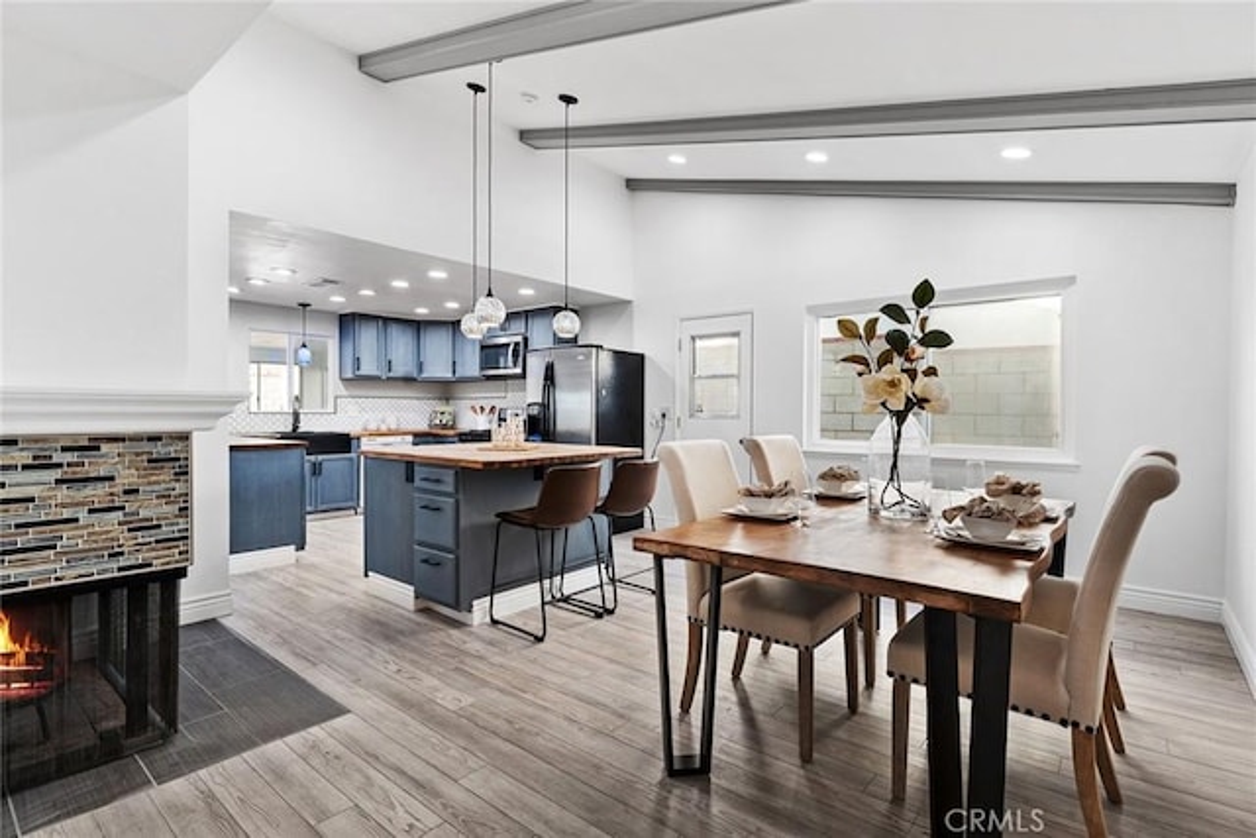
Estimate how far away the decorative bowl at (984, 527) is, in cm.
178.3
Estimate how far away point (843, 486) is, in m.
2.816
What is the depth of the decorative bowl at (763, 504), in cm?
220.1
